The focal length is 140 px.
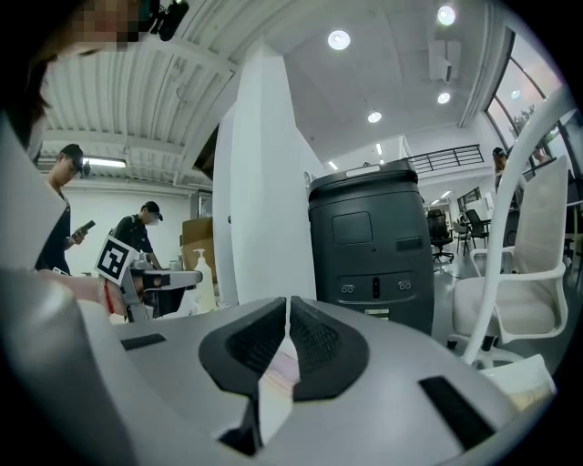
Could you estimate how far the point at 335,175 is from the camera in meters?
0.518

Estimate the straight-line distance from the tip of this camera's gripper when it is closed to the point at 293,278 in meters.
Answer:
0.361

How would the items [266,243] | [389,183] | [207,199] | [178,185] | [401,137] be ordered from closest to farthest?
[266,243]
[389,183]
[207,199]
[178,185]
[401,137]

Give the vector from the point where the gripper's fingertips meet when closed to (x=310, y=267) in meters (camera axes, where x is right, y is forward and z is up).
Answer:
(0.080, 0.429, -0.088)

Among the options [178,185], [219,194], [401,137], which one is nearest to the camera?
[219,194]

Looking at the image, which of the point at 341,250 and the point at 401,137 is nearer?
the point at 341,250

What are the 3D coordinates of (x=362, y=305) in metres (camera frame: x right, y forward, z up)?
(0.293, 0.497, -0.307)

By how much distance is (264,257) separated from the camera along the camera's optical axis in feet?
1.280

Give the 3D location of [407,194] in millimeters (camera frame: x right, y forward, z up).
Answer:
(471, 452, 154)

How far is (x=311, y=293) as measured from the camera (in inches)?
20.69

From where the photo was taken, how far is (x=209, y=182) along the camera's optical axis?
2.817 metres

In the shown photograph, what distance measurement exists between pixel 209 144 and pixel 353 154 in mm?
4989

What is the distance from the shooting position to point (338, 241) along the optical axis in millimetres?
564

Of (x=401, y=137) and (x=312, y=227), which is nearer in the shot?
(x=312, y=227)

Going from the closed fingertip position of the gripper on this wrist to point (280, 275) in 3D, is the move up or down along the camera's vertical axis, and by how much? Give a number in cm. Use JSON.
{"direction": "down", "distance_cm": 7.9}

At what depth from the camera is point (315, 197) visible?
24.64 inches

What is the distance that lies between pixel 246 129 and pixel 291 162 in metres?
0.234

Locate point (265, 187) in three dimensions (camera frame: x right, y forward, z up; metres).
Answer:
(-0.081, 0.406, 0.136)

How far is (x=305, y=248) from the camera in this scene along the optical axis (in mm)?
527

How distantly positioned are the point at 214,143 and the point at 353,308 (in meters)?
2.638

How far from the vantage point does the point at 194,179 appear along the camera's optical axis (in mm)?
2611

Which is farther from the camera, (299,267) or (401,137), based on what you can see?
(401,137)

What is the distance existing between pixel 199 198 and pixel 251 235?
1.979 metres

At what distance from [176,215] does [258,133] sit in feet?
11.816

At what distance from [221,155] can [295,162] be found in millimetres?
1170

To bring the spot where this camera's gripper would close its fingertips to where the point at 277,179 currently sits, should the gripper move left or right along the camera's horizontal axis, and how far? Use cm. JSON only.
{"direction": "left", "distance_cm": 4.3}

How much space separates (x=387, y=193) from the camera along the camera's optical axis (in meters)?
0.485
